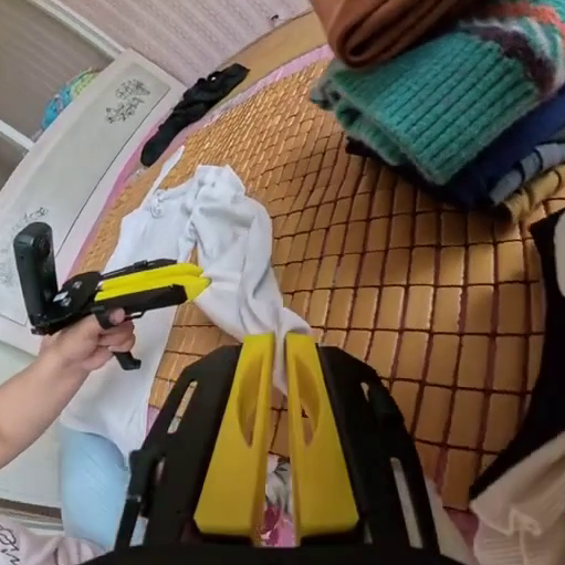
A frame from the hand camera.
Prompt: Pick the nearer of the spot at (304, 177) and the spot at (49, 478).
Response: the spot at (304, 177)

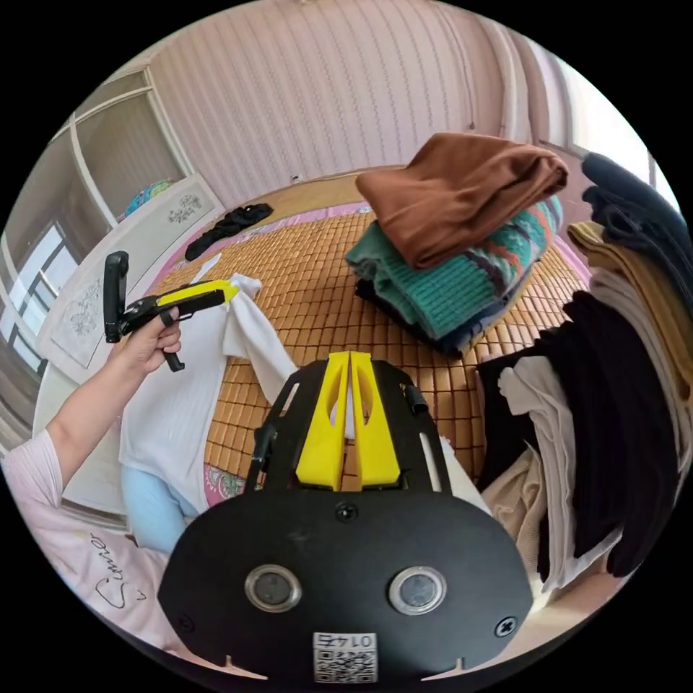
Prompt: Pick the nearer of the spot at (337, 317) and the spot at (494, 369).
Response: the spot at (494, 369)

